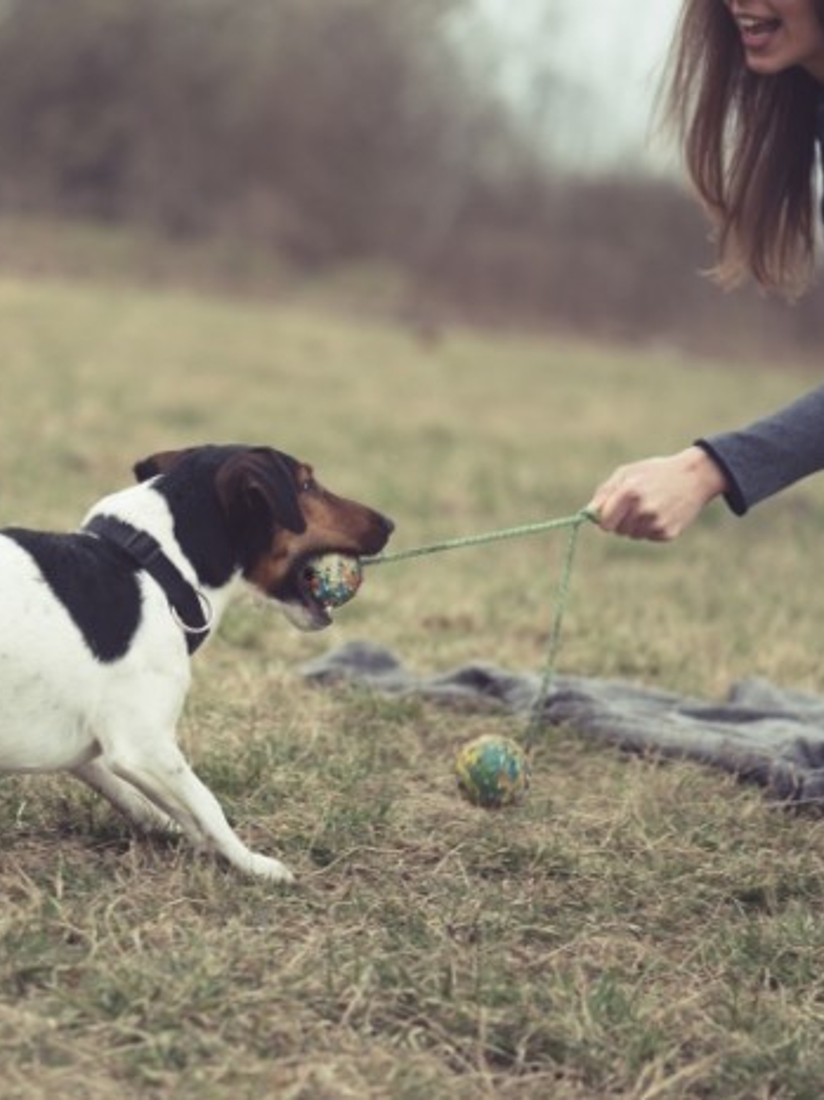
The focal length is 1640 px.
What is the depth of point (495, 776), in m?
4.105
